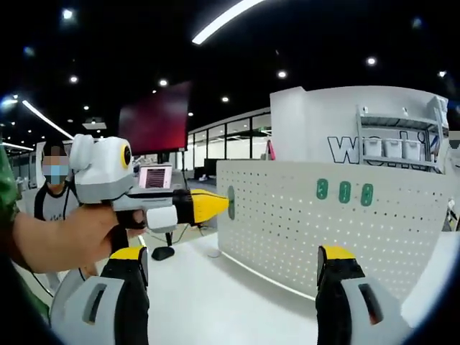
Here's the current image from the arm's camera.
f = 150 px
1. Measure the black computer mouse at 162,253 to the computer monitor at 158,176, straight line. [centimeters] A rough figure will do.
~47 cm
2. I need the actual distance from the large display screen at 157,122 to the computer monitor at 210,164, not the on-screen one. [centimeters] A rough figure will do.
~240 cm
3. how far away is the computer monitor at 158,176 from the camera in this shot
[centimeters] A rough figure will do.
~82 cm
